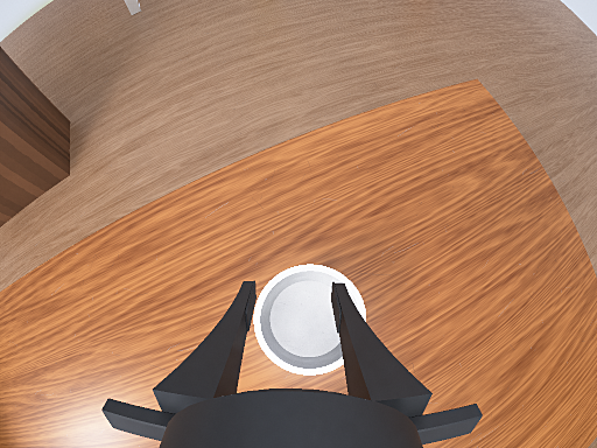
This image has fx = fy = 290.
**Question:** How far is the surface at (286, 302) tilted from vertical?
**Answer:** roughly 90°

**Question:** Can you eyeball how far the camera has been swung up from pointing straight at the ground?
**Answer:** roughly 18°

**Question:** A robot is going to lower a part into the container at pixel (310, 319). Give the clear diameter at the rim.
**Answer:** roughly 7.1 cm

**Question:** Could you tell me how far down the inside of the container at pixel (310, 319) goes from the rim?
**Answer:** roughly 5.5 cm

